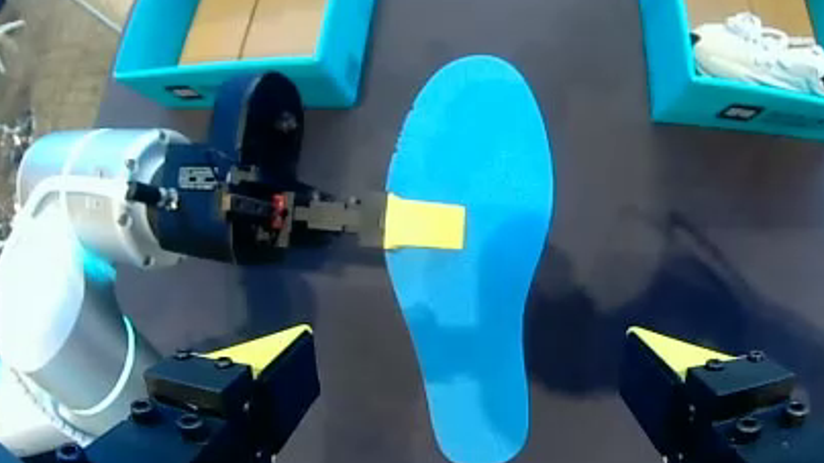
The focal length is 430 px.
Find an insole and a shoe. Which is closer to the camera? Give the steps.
Insole: at (472, 145), depth ≈ 22.8 cm
Shoe: at (739, 49), depth ≈ 48.2 cm
Depths: 22.8 < 48.2
Closer to the camera: insole
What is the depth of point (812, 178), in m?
0.52
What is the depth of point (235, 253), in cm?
19.9
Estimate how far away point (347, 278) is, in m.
0.53
